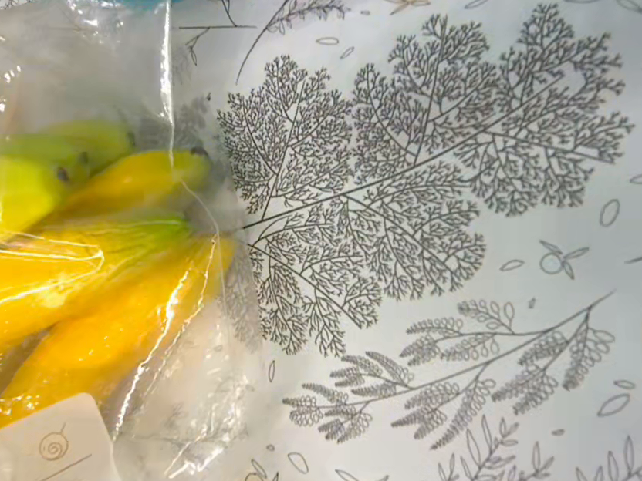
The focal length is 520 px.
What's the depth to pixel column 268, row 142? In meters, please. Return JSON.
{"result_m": 0.202}
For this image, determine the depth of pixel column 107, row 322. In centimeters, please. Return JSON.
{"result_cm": 17.1}
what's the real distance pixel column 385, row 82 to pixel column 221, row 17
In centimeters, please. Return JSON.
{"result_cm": 8.0}
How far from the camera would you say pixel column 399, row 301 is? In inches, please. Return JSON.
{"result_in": 7.0}
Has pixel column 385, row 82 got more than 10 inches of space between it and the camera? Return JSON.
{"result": false}
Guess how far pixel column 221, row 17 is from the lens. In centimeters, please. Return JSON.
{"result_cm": 21.6}
